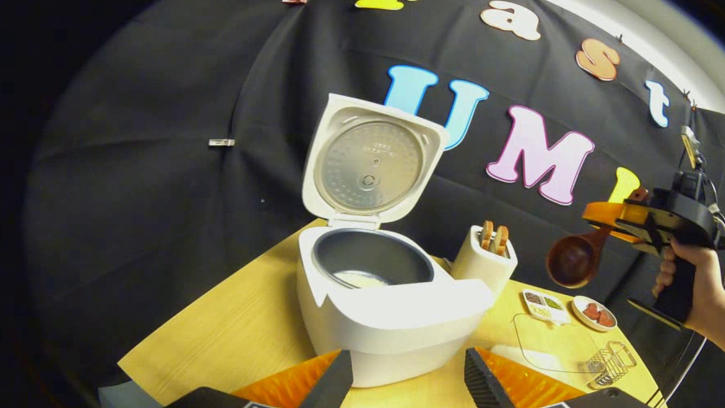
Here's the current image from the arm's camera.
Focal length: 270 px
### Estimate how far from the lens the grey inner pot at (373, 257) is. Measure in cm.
50.0

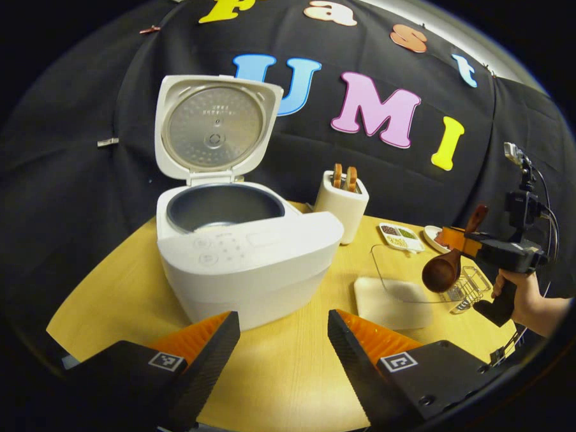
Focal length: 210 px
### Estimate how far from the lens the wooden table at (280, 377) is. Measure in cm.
19.7

